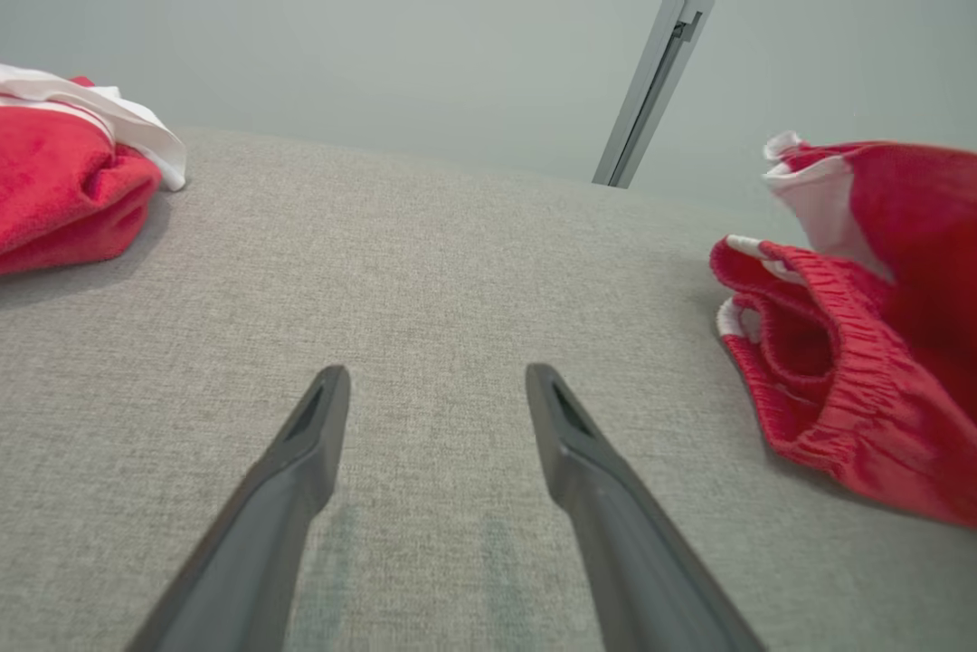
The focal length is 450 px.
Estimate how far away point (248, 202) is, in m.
0.262
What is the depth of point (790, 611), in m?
0.139
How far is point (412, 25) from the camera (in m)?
0.537
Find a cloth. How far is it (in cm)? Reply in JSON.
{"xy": [880, 349], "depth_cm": 15.7}
